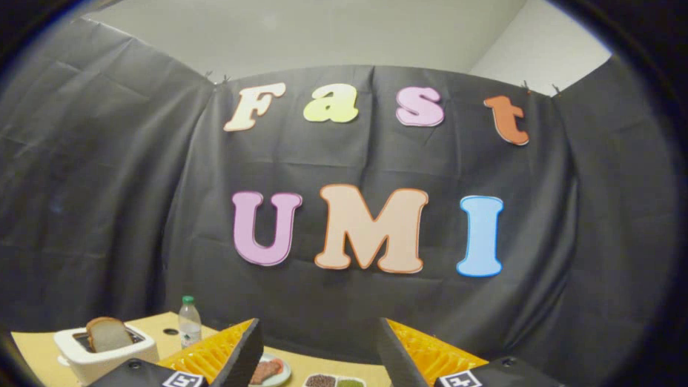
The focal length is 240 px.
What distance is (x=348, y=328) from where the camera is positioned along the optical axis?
69.0 cm

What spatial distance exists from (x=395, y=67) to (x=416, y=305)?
3.885 feet

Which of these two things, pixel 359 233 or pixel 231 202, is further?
pixel 231 202

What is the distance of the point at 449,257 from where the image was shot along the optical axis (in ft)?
2.354

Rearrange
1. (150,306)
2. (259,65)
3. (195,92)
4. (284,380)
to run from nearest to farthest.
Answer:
(284,380) → (150,306) → (195,92) → (259,65)

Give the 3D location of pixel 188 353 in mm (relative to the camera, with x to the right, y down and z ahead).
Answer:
(-70, 80, 68)

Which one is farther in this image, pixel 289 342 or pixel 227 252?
pixel 227 252

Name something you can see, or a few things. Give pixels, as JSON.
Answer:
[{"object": "clear bottle", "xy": [189, 322]}, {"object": "white toaster", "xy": [104, 359]}]

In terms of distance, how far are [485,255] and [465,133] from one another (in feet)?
1.759

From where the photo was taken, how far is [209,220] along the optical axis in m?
0.883

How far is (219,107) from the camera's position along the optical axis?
3.617ft

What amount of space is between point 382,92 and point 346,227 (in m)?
0.690

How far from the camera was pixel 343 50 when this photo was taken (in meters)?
1.642

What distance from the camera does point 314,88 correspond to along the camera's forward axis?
104.3cm

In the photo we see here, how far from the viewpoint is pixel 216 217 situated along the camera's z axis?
0.882m

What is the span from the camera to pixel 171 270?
0.798 m

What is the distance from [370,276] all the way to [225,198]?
66.1cm

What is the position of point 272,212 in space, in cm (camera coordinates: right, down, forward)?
(-26.2, 7.6, 86.1)
